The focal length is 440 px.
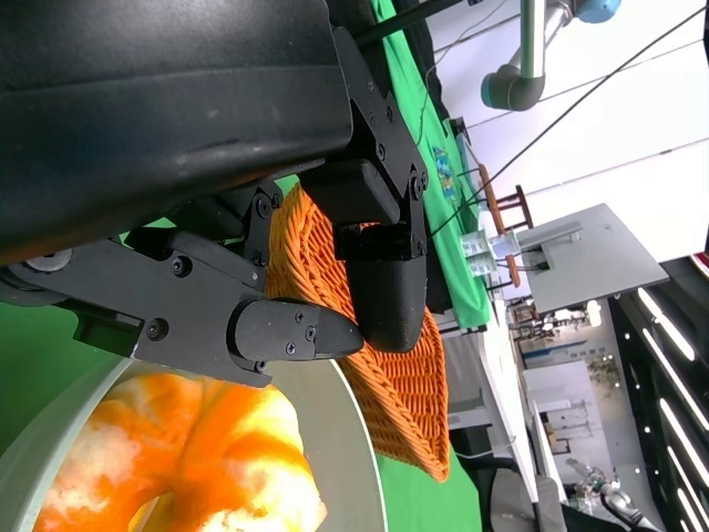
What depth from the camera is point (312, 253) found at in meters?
0.430

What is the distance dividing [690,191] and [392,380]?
7.120ft

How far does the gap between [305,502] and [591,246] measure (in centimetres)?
149.5

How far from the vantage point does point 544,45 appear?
4.197ft

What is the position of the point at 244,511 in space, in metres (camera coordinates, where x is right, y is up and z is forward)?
(-0.041, -0.086, 0.151)

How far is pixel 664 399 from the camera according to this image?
4.473 m

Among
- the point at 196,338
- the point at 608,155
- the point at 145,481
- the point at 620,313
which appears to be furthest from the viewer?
the point at 620,313

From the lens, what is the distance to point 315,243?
0.431 meters

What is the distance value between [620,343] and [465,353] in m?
4.606

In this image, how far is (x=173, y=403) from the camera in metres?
0.168

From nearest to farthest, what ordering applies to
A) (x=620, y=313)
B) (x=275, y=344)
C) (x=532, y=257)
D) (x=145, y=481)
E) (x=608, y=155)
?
(x=275, y=344) < (x=145, y=481) < (x=532, y=257) < (x=608, y=155) < (x=620, y=313)

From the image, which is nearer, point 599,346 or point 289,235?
point 289,235

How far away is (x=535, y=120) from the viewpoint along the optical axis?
188.3 cm

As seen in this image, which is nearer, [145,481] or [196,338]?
[196,338]

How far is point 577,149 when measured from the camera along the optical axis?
6.349 ft

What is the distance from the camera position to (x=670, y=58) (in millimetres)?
1662

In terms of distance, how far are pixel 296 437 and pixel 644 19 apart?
2039 millimetres

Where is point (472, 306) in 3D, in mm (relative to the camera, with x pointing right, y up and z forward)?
(253, -90, 997)

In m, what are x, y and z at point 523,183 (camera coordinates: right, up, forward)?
(0.770, 0.400, 2.069)

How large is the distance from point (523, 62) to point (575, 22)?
54.8cm

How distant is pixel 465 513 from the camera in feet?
2.343

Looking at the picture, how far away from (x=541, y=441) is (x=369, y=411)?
2.369 m

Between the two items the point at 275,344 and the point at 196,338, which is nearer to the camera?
the point at 196,338
